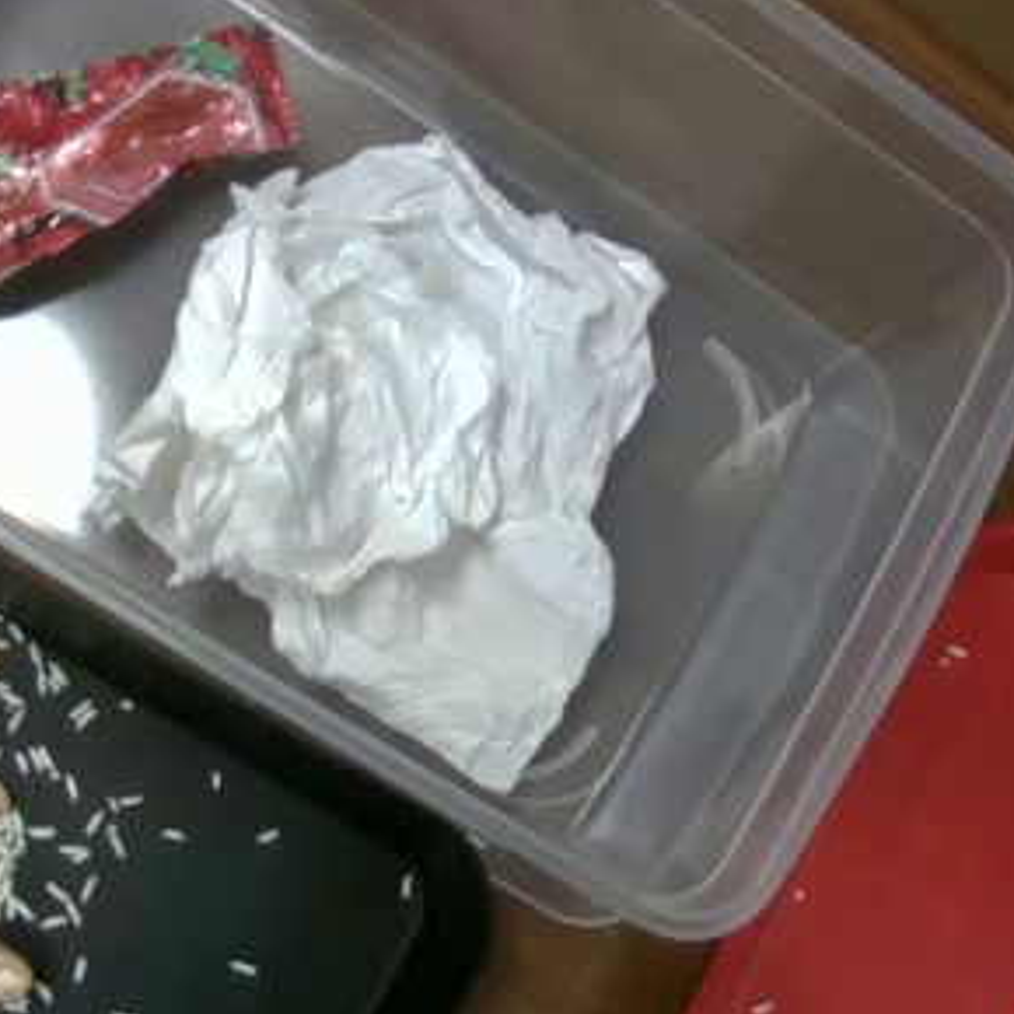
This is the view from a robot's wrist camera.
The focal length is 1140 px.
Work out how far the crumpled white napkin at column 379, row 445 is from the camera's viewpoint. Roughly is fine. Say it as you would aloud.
twenty-eight centimetres

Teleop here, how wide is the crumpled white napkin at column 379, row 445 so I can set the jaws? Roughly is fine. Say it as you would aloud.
twelve centimetres

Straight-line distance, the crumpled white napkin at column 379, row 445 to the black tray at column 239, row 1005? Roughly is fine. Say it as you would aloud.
fourteen centimetres

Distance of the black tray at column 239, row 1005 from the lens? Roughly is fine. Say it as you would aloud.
twenty-eight centimetres

